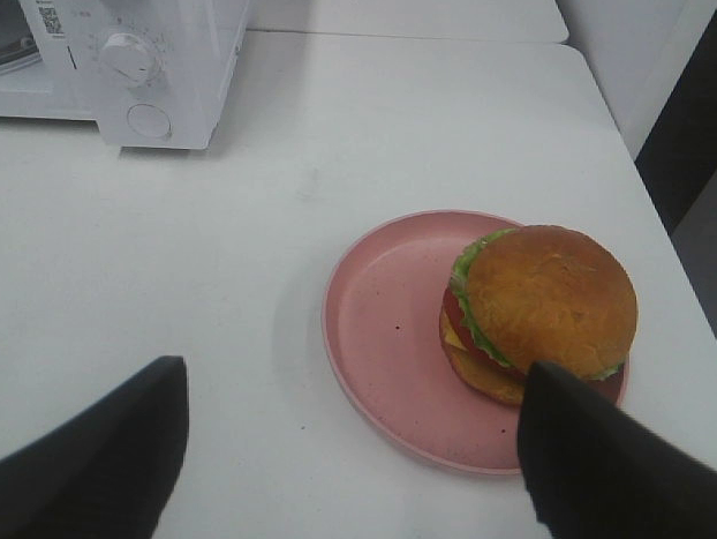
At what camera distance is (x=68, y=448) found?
80 mm

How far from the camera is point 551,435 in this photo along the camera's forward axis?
108mm

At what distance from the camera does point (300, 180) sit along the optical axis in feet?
1.682

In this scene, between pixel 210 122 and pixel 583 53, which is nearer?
pixel 210 122

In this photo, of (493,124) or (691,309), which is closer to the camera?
(691,309)

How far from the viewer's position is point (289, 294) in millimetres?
435

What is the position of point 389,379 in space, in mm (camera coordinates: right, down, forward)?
(21, 73, 390)

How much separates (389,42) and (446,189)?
248 millimetres

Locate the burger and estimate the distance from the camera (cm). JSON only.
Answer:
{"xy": [543, 313], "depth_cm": 32.4}

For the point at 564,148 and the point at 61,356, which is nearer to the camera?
the point at 61,356

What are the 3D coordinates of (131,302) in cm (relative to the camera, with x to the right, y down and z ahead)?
(-16.6, 2.4, 42.6)

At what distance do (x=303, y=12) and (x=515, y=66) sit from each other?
261 millimetres

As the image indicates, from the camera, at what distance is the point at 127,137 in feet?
1.620

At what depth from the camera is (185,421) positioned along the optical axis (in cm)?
11.9

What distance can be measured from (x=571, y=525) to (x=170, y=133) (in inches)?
18.24

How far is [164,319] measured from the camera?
16.49 inches

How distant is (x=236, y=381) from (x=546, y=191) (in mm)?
317

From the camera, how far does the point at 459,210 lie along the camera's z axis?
1.524ft

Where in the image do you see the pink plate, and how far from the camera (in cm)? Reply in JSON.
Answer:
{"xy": [382, 330], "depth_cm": 41.3}
